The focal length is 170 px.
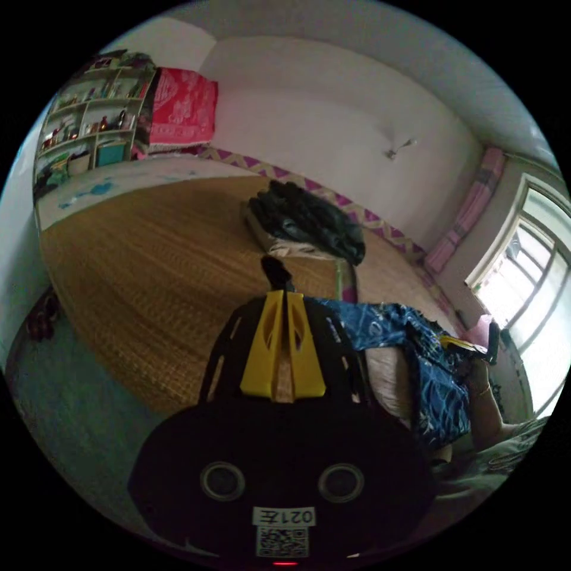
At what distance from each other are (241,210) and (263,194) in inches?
6.72

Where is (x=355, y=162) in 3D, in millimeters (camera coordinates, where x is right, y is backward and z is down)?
(901, -1744, -1714)

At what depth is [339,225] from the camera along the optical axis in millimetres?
735

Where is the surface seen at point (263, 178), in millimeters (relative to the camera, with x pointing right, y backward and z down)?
(-288, -1776, -1368)

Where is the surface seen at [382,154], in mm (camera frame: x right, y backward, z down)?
(1268, -1586, -1814)

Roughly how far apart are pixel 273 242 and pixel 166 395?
0.607m

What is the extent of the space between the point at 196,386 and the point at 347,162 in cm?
260.4

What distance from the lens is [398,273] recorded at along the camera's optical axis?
131.0 centimetres

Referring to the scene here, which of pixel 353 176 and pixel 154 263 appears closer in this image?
pixel 154 263

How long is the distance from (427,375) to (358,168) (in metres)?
2.396

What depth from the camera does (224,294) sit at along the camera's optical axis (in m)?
0.473

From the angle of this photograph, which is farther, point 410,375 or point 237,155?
point 237,155

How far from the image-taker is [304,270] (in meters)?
0.711

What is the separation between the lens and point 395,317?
2.532 feet

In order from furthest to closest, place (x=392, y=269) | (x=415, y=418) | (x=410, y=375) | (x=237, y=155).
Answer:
(x=237, y=155) → (x=392, y=269) → (x=410, y=375) → (x=415, y=418)

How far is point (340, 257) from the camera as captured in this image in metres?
0.882

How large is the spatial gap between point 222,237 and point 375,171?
230.1 centimetres

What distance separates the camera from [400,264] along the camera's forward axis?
1559mm

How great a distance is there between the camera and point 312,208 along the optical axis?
65.0 centimetres

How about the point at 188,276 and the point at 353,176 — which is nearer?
the point at 188,276

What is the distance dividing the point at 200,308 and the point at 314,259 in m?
0.589

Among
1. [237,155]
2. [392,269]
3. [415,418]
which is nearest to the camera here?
[415,418]

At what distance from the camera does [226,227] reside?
2.364 ft
